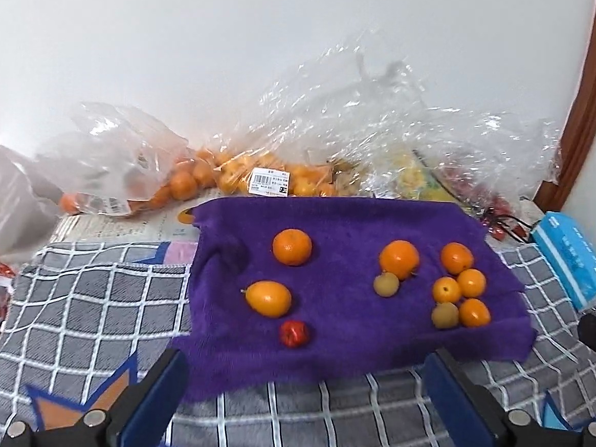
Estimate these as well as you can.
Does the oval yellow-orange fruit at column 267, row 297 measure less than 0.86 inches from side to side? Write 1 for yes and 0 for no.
0

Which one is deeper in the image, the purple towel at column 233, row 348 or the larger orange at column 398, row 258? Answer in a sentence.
The larger orange is the farther one.

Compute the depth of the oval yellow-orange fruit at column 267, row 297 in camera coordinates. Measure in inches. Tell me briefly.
Approximately 10.9 inches.

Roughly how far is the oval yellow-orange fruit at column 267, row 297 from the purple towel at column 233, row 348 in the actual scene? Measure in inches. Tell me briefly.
Looks like 2.4 inches.

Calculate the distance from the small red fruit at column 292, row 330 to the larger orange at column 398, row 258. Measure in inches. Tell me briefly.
Around 5.4 inches, point to point.

